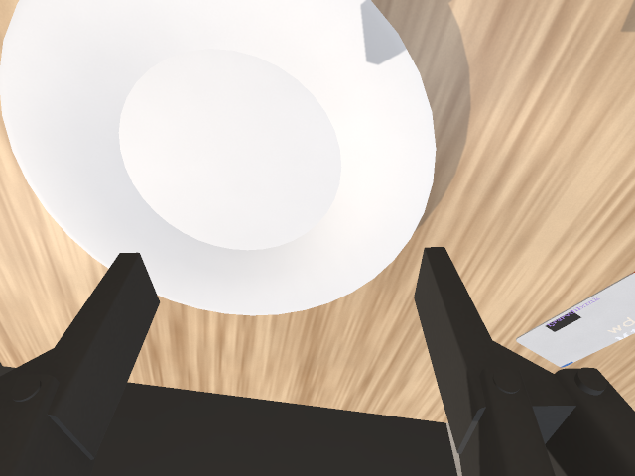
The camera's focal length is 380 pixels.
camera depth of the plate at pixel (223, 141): 17.4 centimeters
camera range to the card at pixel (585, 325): 24.9 centimeters
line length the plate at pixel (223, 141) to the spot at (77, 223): 8.8 centimeters
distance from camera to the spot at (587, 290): 23.0 centimeters
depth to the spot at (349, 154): 17.4 centimeters
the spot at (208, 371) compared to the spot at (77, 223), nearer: The spot at (77, 223)
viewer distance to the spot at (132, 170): 18.5 centimeters
